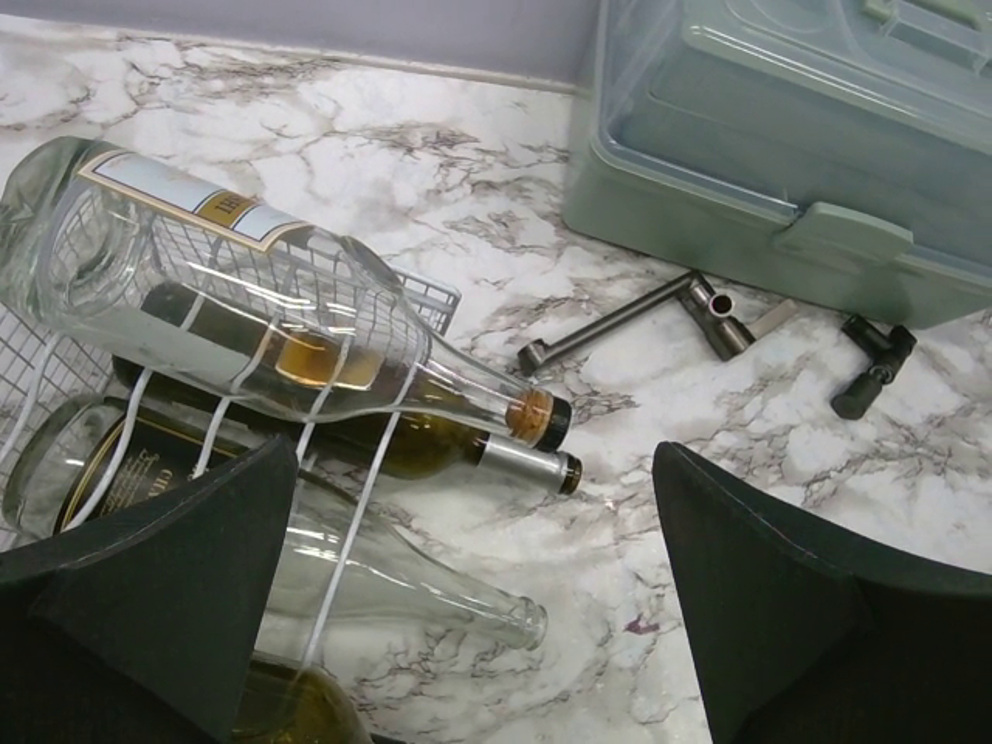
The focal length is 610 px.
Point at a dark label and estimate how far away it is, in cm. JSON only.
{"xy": [163, 450], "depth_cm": 30.2}
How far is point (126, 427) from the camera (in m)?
0.287
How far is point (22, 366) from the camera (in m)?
0.388
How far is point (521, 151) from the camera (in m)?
0.562
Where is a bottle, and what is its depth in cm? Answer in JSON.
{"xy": [104, 225], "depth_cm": 24.2}
